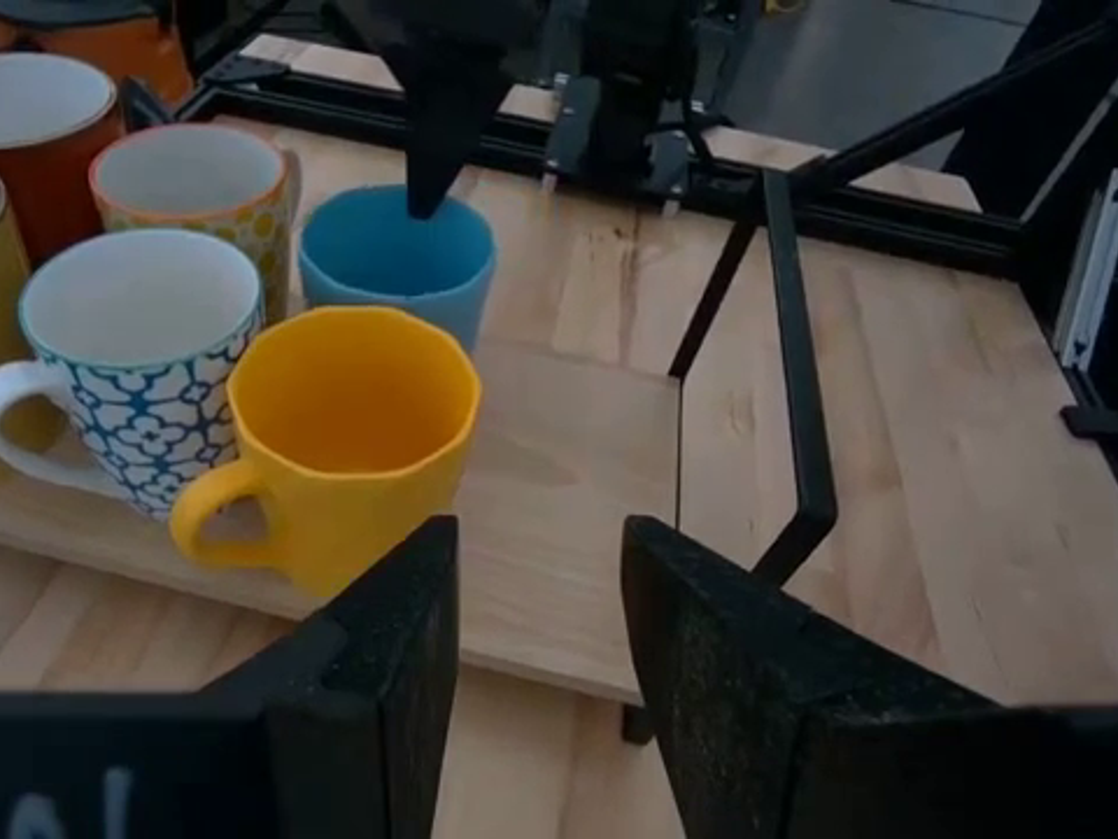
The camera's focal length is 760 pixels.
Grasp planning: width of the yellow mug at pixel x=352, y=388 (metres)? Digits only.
0.083

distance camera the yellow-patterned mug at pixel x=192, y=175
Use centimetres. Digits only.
33.8

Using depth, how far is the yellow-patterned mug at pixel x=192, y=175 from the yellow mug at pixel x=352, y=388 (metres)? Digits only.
0.129

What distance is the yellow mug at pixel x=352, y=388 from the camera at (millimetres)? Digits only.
305

